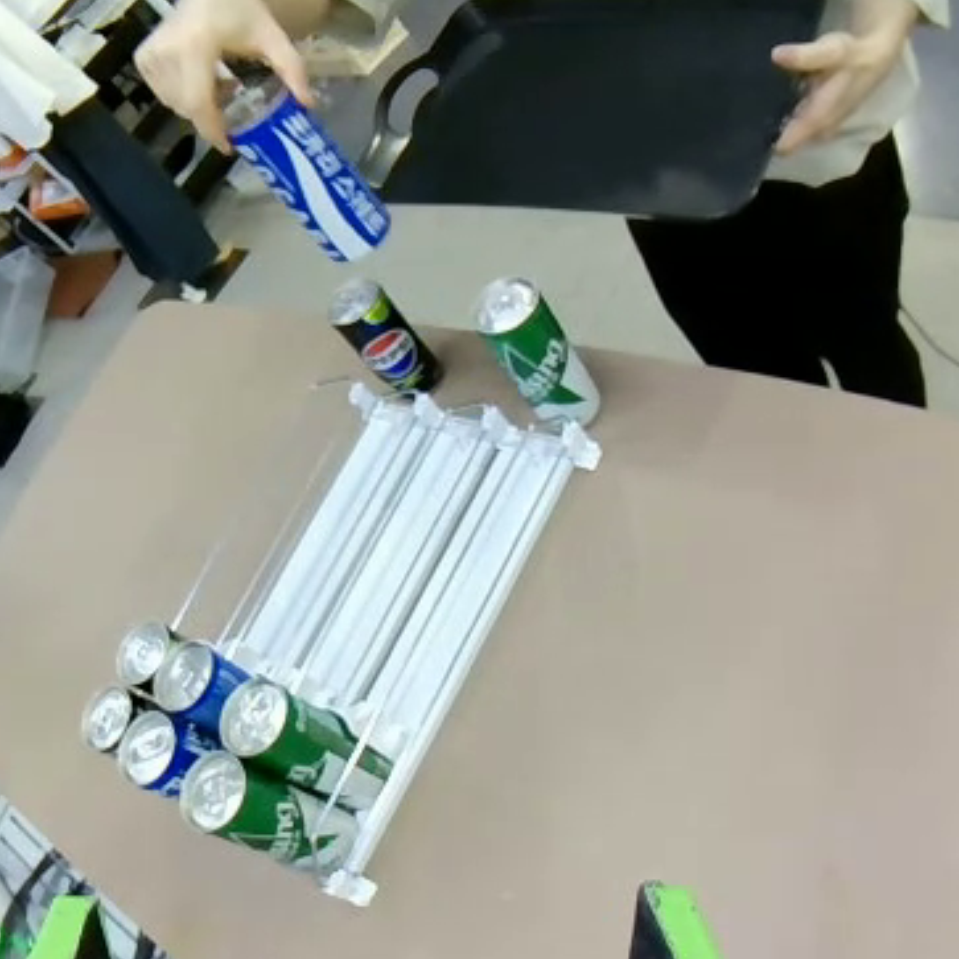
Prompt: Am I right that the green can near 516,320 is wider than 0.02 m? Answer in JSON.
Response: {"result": true}

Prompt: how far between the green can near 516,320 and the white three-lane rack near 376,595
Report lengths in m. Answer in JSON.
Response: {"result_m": 0.244}

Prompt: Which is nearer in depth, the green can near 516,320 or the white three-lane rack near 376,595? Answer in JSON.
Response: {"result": "green can"}

